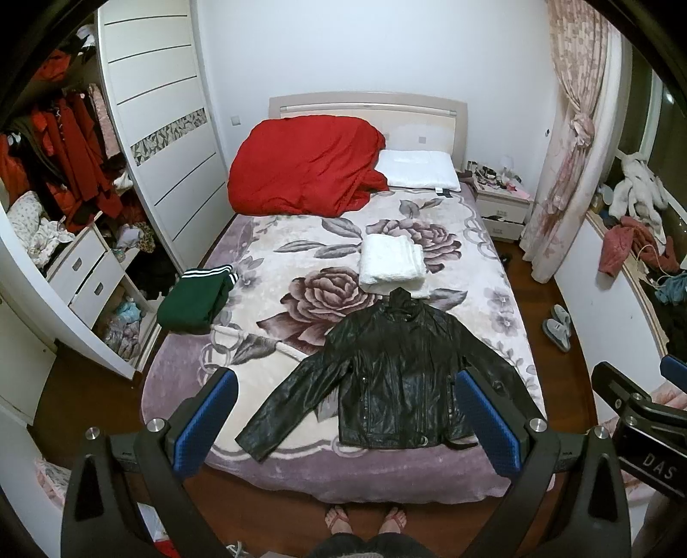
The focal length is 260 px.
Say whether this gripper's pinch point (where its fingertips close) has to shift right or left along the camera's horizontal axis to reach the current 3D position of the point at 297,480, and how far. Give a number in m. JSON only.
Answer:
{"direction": "left", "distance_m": 0.139}

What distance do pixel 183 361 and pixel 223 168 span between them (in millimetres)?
1832

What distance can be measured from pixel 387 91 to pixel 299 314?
1624 mm

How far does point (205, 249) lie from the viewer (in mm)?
1956

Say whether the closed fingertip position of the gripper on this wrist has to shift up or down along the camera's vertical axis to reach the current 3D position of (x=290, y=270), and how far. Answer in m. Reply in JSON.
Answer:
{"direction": "up", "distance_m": 0.135}

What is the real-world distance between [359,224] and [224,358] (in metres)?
0.89

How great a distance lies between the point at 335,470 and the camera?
0.61 metres

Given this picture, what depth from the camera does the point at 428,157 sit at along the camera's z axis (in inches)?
62.92

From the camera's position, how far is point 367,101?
4.799 ft

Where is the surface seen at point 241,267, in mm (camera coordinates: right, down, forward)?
(-469, -120, 1116)

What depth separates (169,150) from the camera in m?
1.30

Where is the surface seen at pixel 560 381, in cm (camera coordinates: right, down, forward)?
(136.9, 55.9, 120.1)

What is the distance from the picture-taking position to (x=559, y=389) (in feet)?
3.85

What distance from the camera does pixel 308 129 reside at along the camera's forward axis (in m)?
1.35

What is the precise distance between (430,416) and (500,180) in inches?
72.61

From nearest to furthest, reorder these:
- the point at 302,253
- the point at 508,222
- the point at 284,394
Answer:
the point at 284,394, the point at 302,253, the point at 508,222

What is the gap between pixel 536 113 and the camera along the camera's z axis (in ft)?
4.17

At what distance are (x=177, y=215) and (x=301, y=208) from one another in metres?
1.01

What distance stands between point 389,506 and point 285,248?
1.28 metres

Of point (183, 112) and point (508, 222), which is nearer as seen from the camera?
point (183, 112)

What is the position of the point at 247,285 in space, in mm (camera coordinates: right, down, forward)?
(-409, -34, 1040)

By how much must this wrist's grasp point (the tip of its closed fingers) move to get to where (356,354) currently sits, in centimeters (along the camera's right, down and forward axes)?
(3.3, 15.9, 69.5)

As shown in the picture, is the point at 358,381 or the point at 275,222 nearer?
the point at 358,381

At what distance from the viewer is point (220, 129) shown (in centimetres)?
170.5

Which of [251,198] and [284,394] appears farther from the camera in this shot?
[251,198]

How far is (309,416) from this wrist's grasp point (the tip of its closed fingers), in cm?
66.2

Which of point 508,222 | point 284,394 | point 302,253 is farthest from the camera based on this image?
point 508,222
